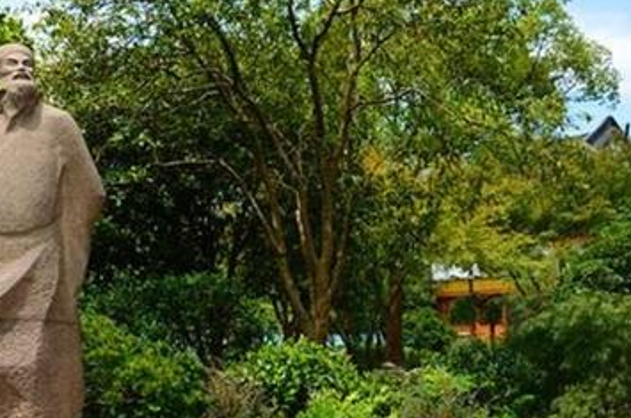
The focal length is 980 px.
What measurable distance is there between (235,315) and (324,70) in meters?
3.65

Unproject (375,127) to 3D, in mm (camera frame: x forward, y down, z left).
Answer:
(14956, -1245, -917)

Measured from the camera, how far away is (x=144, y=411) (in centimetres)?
831

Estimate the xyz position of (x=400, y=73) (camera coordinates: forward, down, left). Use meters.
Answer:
(13.13, -1.80, -1.13)

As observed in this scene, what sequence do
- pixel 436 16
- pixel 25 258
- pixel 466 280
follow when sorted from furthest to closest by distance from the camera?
pixel 466 280 > pixel 436 16 > pixel 25 258

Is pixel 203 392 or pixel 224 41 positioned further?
pixel 224 41

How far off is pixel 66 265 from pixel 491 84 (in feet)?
26.4

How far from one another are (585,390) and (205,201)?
8.20 metres

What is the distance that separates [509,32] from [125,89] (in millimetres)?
4599

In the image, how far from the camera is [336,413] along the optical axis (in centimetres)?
909

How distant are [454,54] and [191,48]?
3.22 m

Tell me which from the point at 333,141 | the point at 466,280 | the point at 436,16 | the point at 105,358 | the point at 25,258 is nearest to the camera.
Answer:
the point at 25,258

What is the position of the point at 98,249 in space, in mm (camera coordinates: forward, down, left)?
(15151, 640, 3396)

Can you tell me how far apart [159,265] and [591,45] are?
1125cm

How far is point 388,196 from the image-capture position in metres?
14.7

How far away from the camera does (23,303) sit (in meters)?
6.12

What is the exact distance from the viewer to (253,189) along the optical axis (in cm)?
1478

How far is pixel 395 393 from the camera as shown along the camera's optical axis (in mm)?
9779

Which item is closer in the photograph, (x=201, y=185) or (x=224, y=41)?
(x=224, y=41)

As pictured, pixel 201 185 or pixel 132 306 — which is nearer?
pixel 132 306

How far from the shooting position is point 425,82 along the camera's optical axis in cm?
1283

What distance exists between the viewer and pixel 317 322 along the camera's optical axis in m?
12.7

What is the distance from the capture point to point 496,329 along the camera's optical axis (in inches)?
1223
